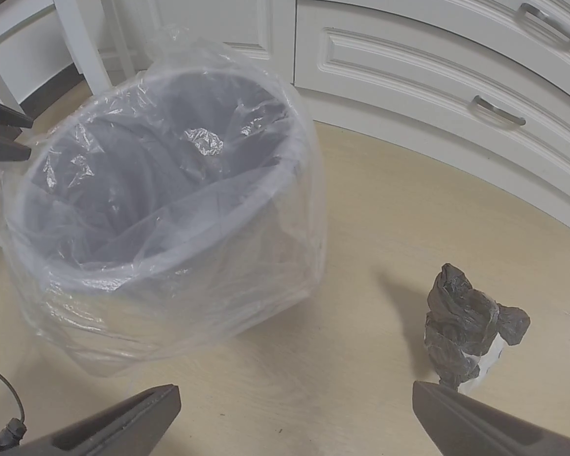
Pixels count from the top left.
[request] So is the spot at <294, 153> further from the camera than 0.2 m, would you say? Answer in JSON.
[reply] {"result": false}
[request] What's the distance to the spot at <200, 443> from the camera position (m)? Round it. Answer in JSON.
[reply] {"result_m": 0.23}
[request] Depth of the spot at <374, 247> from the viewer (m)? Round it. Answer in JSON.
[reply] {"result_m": 0.39}
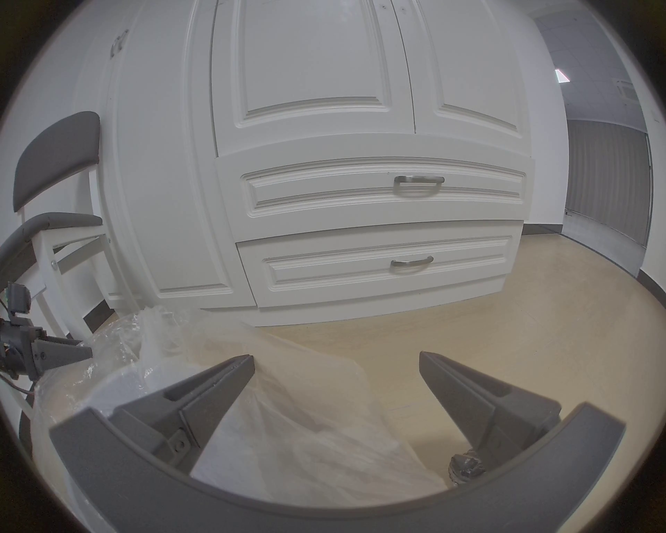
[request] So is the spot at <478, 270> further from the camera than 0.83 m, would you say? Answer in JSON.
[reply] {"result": false}
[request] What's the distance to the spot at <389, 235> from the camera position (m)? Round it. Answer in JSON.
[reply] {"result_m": 0.38}
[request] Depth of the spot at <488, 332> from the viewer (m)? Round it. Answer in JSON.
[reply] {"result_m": 0.36}
